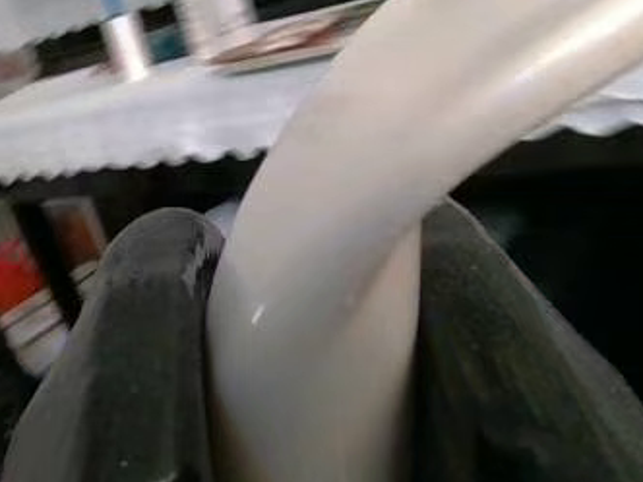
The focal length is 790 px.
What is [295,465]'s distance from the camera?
72mm

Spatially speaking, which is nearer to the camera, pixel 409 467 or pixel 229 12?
pixel 409 467

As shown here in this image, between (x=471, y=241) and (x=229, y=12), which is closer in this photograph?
(x=471, y=241)

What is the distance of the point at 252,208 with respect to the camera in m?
0.068

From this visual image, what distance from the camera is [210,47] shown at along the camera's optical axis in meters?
1.055

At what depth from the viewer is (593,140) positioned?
28.47 inches

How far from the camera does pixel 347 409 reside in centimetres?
6.9

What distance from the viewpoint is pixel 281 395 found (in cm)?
6.8

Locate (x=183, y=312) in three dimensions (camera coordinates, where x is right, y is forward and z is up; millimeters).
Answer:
(-13, 71, -7)

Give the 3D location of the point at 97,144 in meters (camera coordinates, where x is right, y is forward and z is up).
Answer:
(-0.313, 1.066, 0.136)

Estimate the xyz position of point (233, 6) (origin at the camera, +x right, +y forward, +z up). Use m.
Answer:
(-0.117, 1.028, 0.311)

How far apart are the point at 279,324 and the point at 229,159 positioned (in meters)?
0.900

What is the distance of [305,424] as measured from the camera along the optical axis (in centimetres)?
7.0

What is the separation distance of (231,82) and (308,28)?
108 mm

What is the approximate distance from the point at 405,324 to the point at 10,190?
1.268 meters

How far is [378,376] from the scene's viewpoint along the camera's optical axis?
68 millimetres

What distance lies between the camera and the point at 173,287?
2.89 inches
